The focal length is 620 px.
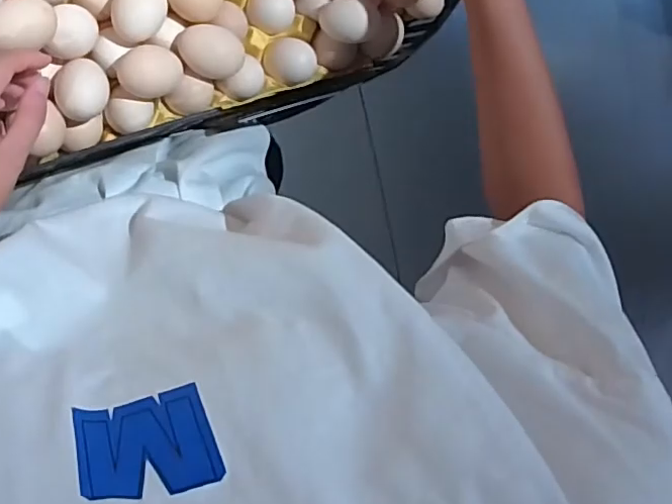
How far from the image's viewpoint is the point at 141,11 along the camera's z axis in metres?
0.430

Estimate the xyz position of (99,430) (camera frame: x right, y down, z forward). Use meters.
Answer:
(-0.088, 0.070, 0.219)

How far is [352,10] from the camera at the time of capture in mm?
502

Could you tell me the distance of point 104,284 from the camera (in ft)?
1.024

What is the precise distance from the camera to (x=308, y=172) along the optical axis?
1.575 metres

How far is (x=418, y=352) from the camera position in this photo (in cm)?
24.5

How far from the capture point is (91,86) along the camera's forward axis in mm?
420

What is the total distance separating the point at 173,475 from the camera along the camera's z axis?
206mm

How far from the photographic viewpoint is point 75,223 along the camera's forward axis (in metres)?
0.338

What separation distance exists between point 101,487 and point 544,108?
37.3 centimetres

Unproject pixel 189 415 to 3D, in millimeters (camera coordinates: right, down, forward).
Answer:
(-55, 63, 228)

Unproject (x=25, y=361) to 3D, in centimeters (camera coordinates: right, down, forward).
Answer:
(-13.1, 4.8, 23.8)

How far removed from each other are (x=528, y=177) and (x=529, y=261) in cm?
9.8

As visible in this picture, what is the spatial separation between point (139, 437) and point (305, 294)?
0.321 feet

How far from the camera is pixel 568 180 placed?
0.419m
